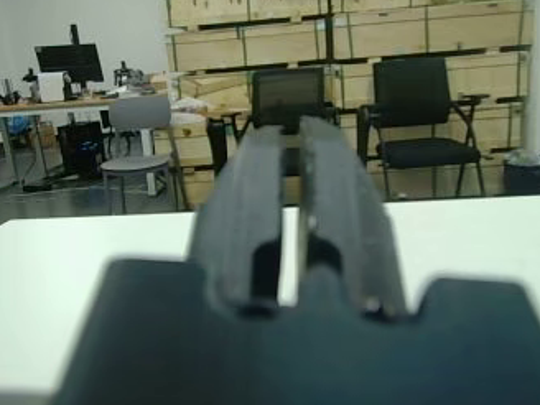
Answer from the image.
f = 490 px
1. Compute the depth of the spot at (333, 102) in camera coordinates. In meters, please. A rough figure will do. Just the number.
2.50
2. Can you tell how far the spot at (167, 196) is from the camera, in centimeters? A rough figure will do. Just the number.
272
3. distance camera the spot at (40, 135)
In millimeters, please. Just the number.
3522
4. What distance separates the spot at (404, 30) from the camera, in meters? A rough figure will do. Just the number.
2.41
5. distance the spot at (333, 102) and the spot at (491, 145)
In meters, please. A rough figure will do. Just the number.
0.85
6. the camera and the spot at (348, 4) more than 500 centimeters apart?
no
